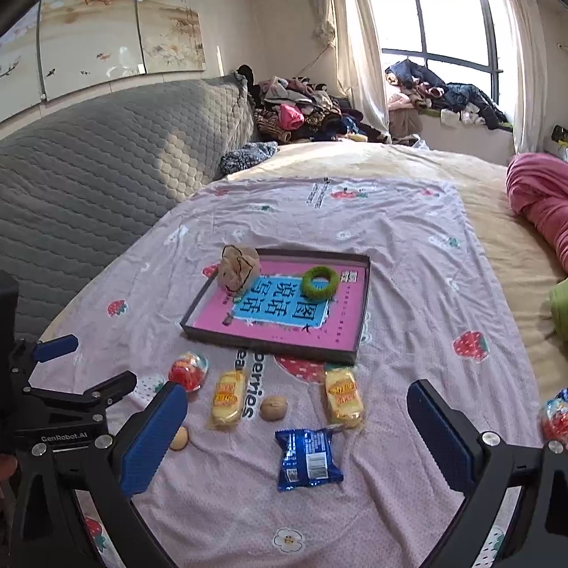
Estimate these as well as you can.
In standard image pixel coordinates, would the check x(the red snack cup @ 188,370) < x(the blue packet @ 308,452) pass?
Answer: yes
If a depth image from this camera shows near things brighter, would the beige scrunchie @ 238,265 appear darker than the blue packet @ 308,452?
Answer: yes
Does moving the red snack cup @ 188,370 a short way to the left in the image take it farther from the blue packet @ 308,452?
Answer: yes
